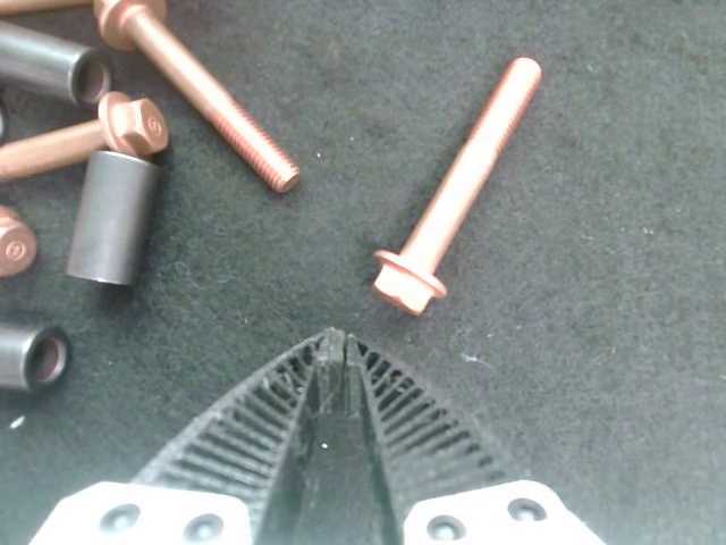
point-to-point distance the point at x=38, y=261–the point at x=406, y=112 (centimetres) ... 12.1
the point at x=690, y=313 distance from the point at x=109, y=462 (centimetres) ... 16.8
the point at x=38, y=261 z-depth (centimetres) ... 15.7
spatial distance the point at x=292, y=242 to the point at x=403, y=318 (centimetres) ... 4.0
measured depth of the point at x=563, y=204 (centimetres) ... 15.0
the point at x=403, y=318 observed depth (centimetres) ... 14.9
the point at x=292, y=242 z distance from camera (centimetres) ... 15.3
